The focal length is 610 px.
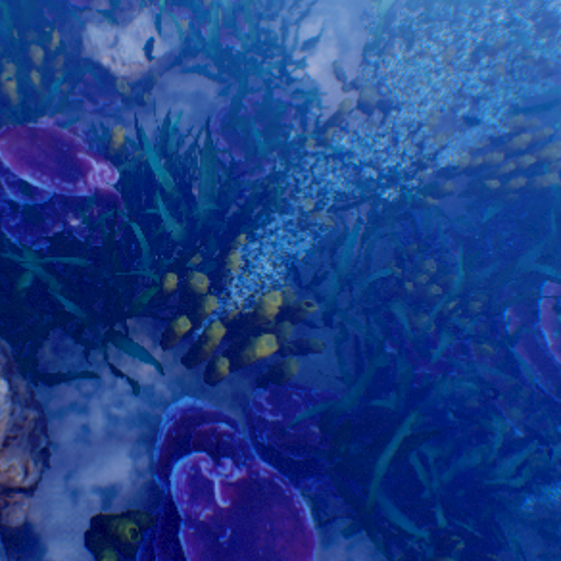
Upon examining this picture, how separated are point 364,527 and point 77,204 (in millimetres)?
3330

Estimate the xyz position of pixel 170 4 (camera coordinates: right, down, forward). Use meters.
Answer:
(-1.26, -3.07, 6.69)

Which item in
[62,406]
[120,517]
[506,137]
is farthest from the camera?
[506,137]

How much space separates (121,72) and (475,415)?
4809mm

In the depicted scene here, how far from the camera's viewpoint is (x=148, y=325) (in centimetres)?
513

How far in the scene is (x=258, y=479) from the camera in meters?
4.26

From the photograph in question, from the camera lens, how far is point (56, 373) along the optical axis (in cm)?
427

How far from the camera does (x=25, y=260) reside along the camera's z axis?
396 cm

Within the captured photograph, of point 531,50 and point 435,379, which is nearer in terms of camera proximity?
point 435,379

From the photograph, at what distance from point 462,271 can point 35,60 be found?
467 cm

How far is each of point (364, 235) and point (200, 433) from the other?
273cm

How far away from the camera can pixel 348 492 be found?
5.09m

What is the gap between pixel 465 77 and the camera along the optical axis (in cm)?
733

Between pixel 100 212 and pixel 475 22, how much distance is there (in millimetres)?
5141

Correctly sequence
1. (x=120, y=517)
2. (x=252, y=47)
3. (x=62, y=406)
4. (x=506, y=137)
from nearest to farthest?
(x=120, y=517) → (x=62, y=406) → (x=252, y=47) → (x=506, y=137)

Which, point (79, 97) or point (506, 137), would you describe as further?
point (506, 137)

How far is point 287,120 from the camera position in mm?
6717

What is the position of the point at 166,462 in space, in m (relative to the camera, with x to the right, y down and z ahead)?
(-0.87, 1.34, 4.49)

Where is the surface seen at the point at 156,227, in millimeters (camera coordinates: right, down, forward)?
(-1132, -473, 5375)

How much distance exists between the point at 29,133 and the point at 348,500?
377cm

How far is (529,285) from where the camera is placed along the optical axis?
276 inches

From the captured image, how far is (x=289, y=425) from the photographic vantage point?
16.8 feet
